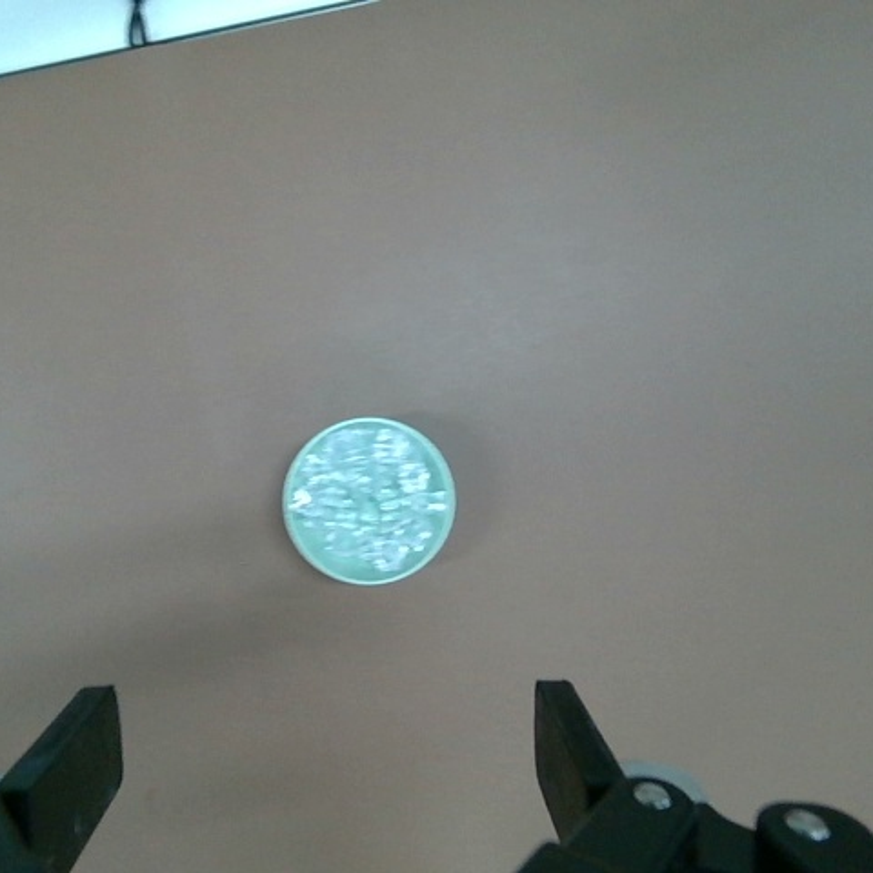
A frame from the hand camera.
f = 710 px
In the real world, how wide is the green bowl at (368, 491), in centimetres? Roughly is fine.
The green bowl at (368, 491) measures 14 centimetres across.
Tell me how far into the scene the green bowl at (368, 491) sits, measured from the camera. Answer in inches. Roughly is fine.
The green bowl at (368, 491) is at a depth of 23 inches.
